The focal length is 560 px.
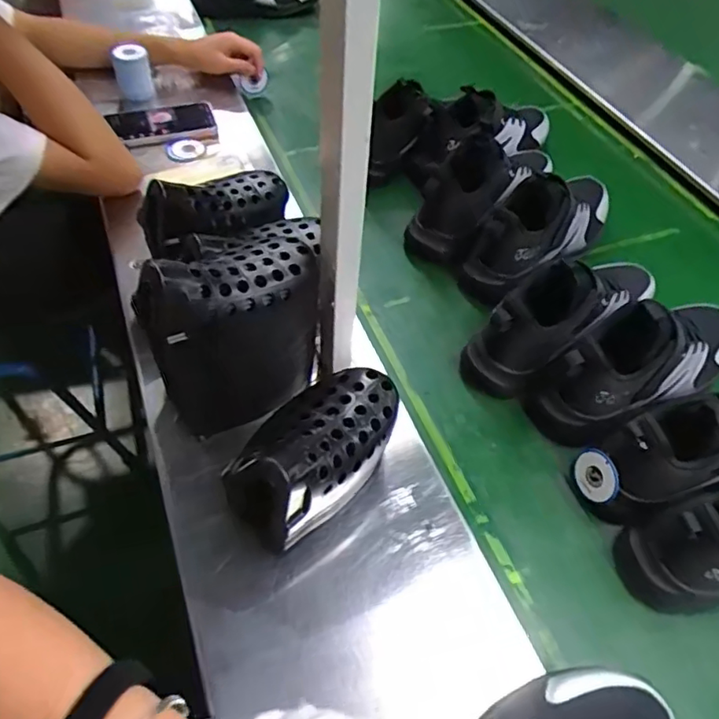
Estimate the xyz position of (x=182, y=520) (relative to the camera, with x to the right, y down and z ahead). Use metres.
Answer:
(-0.148, 0.135, 0.474)

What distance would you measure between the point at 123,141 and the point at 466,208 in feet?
1.529

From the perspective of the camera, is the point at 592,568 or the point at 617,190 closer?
the point at 592,568

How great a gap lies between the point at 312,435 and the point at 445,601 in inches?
16.24

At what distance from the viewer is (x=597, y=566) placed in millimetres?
501

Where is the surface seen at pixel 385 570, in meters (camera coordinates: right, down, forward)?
(0.021, 0.172, 0.459)

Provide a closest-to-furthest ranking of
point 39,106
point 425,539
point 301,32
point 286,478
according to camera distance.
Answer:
1. point 286,478
2. point 425,539
3. point 39,106
4. point 301,32

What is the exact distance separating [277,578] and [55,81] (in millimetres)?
606

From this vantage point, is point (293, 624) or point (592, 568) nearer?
point (293, 624)

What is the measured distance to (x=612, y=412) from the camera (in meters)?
0.549

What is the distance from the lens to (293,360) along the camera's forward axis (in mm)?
492

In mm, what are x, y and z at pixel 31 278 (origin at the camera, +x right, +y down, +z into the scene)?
(-538, -133, 924)

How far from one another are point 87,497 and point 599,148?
49.59 inches

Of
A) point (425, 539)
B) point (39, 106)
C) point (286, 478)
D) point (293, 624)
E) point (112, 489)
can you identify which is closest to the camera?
point (286, 478)

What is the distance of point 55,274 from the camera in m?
0.935

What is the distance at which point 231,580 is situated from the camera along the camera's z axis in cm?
44.7

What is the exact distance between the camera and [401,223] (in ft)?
2.472

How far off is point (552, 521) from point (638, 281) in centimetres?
32.0

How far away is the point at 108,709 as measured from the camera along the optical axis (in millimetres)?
339

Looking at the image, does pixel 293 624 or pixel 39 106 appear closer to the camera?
pixel 293 624

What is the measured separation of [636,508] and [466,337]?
24.6 cm

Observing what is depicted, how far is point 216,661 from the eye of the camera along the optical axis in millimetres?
418

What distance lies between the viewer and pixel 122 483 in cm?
130.1
